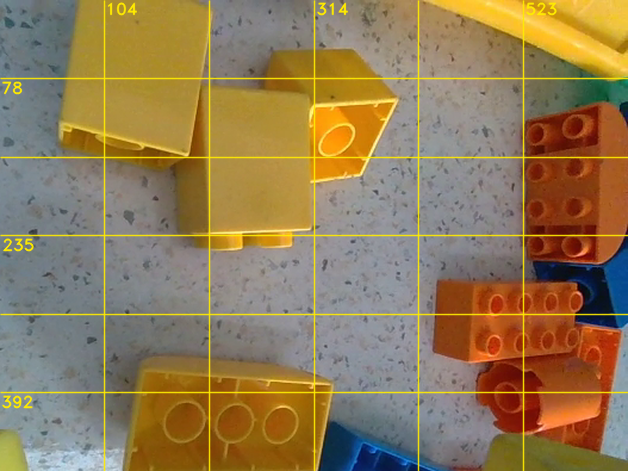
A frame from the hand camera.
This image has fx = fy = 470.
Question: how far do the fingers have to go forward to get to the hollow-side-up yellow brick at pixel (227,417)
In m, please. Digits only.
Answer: 0.042

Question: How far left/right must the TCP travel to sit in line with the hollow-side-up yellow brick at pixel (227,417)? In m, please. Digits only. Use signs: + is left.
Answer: 0.008

